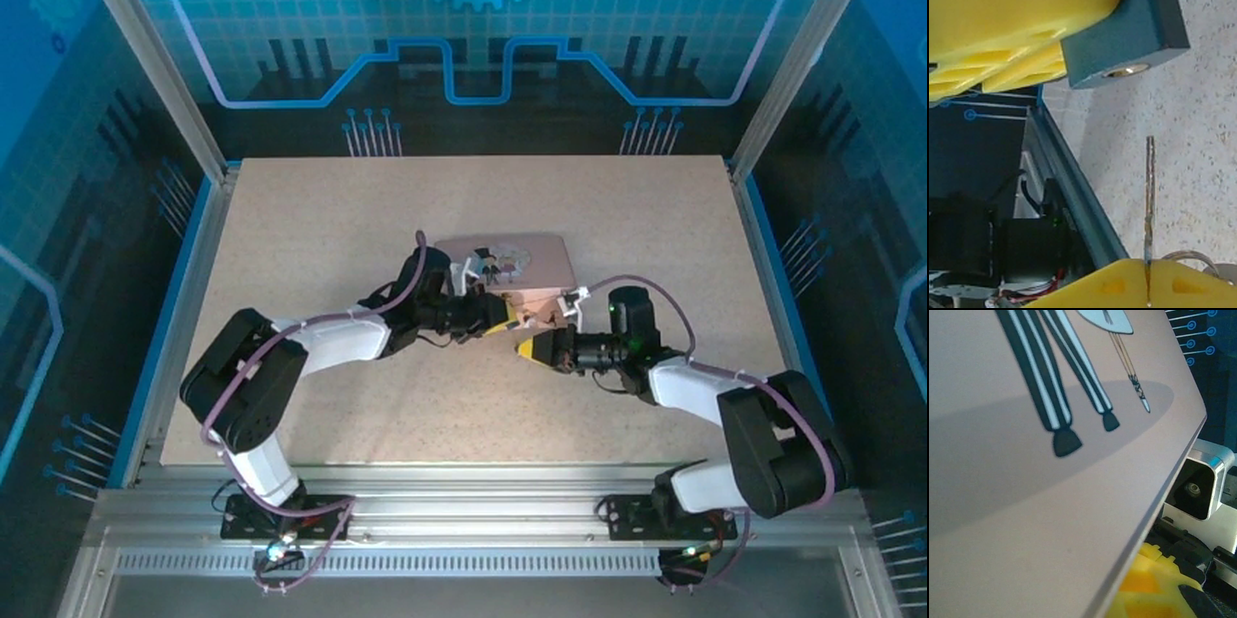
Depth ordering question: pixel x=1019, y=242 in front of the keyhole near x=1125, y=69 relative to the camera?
nope
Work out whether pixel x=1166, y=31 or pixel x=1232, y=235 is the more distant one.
pixel x=1232, y=235
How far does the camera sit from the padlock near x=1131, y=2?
7.5 centimeters
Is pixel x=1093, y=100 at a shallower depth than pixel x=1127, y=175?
nope
